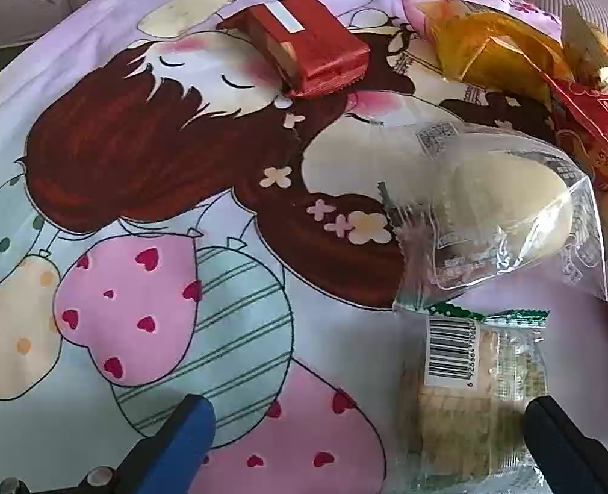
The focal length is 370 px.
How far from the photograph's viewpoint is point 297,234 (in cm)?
14.0

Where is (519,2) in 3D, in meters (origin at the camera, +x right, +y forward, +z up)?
(0.200, 0.270, 0.262)

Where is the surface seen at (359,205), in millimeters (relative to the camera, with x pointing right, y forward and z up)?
(22, 147, 17)

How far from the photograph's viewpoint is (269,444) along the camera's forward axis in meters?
0.105

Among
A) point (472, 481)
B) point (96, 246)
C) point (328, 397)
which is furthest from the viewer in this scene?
point (96, 246)

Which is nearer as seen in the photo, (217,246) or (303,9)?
(217,246)

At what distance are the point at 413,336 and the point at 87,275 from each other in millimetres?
126

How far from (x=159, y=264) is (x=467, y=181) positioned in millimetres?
111

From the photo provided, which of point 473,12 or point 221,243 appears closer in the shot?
point 221,243

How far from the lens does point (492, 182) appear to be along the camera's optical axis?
10.6 centimetres

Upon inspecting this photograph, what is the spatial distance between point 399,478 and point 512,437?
3.9cm

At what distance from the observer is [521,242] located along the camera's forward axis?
0.103 metres

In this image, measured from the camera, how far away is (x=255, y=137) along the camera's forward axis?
16.3 cm

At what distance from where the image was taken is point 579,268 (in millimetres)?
110

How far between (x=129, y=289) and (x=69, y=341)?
3.3 centimetres

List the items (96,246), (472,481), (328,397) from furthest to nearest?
1. (96,246)
2. (328,397)
3. (472,481)

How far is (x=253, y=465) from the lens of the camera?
10.2 cm

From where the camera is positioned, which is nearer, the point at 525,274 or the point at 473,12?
the point at 525,274

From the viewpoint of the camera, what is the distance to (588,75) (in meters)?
0.143

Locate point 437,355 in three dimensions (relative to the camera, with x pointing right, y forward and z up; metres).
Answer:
(0.040, 0.103, -0.032)

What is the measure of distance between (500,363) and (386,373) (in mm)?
38

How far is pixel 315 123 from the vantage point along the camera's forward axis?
0.553ft

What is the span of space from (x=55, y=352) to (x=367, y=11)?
0.255 meters
